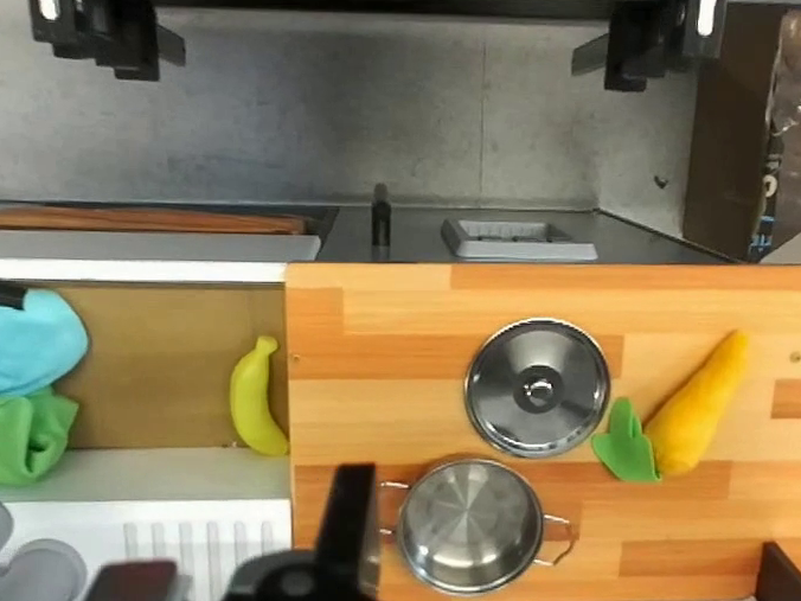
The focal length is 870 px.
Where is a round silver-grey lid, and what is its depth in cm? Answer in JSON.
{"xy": [538, 385], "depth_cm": 58.3}
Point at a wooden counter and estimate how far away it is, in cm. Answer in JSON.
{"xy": [388, 306], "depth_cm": 56.2}
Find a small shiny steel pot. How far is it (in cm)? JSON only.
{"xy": [473, 525], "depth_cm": 60.7}
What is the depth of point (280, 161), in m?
1.097
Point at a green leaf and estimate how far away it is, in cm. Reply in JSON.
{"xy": [625, 447], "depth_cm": 59.1}
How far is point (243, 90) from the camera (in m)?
1.068
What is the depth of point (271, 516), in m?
0.600
